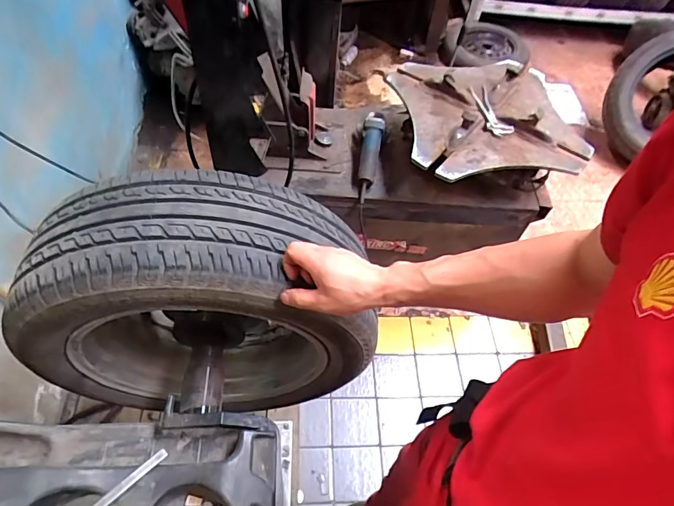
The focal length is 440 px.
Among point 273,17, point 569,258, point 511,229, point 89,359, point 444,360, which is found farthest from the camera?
point 273,17

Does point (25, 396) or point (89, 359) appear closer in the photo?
point (89, 359)

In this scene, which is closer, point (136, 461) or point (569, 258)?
point (569, 258)

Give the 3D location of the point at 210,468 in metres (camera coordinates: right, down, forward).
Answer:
(-0.151, 0.259, 0.526)

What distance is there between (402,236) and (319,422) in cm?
66.9

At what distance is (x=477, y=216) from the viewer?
1.347 metres

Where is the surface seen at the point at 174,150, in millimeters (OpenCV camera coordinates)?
(-767, -485, 2063)

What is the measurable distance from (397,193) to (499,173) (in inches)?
11.59

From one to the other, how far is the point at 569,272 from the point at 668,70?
8.068 feet

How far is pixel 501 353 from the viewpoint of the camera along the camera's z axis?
5.242ft

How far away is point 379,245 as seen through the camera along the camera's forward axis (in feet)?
4.919

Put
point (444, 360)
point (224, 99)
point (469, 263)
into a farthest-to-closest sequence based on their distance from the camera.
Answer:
point (444, 360) → point (224, 99) → point (469, 263)

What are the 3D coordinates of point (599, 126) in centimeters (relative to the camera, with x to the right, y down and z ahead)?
(132.7, -63.9, 221.2)

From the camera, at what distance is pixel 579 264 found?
1.501ft

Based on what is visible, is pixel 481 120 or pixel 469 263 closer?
pixel 469 263

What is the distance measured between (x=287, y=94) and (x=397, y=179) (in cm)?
43.1

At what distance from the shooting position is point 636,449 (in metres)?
0.211

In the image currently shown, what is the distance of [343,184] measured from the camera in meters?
1.344

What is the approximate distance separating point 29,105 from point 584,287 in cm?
177.7

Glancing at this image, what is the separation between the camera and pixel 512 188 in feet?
4.195

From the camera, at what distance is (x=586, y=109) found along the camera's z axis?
2.452 m

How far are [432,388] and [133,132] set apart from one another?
1759 millimetres

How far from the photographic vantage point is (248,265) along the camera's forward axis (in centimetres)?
56.9
